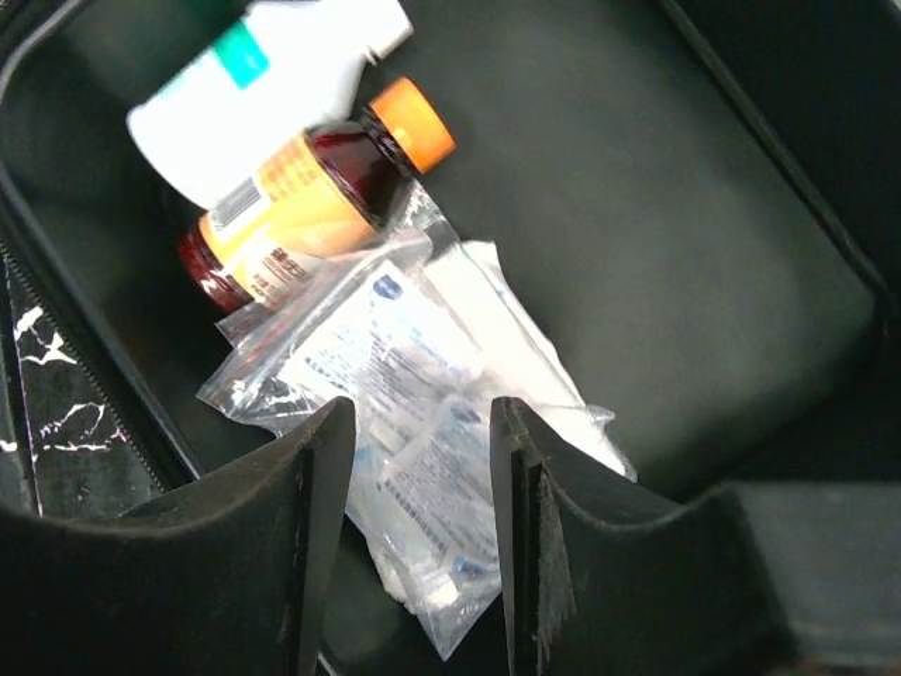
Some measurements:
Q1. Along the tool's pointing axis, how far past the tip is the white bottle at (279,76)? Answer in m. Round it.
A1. approx. 0.10m

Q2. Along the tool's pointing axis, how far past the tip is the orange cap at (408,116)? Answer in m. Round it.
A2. approx. 0.09m

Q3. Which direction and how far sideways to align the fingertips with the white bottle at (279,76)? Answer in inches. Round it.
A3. 2in to the left

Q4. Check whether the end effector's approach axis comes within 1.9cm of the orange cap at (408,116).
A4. no

